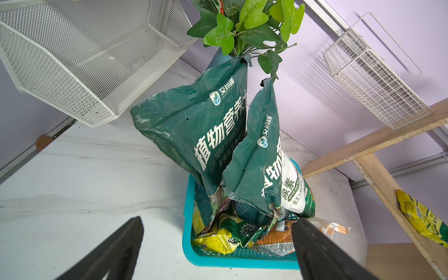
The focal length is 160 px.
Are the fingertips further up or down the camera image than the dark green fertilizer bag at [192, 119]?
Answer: The fingertips are further down in the camera image.
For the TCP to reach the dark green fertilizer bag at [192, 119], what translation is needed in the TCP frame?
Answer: My fingers reach the dark green fertilizer bag at [192, 119] once I move 3.2 cm left, 2.8 cm up and 10.1 cm forward.
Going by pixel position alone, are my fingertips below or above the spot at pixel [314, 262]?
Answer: The fingertips appear above the spot at pixel [314, 262] in the picture.
